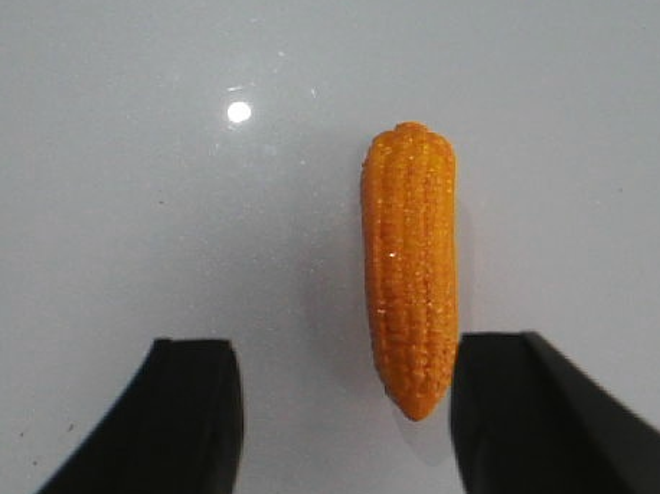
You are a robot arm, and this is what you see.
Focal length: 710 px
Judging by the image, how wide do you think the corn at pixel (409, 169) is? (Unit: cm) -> 3.9 cm
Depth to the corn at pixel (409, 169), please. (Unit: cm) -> 32.9 cm
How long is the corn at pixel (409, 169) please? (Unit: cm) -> 13.7 cm
